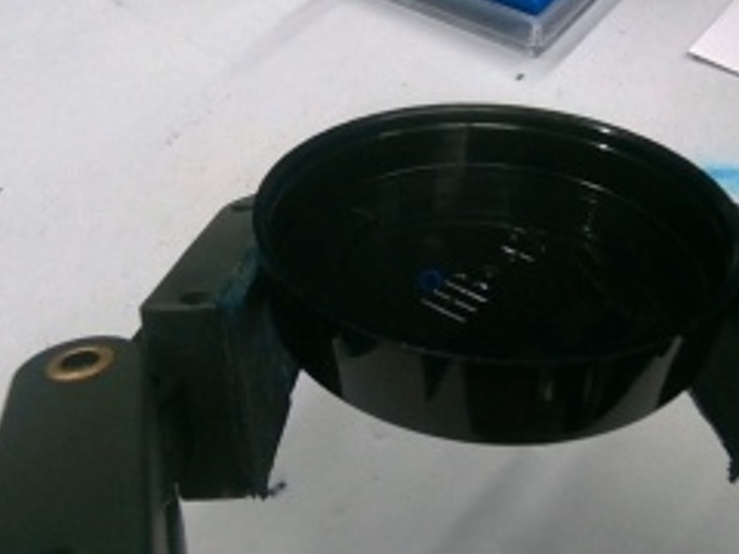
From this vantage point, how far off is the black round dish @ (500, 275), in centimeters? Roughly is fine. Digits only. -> 11
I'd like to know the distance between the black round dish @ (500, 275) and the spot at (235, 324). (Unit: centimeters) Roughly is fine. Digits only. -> 5
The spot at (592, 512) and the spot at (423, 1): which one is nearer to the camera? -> spot at (592, 512)
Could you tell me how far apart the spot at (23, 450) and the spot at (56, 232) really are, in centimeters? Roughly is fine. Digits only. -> 16
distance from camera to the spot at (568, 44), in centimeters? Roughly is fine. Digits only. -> 21
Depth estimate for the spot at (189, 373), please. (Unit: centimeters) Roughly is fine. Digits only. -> 8
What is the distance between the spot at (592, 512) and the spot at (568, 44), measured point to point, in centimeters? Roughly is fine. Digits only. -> 15
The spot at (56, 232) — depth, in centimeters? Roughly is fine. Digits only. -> 21
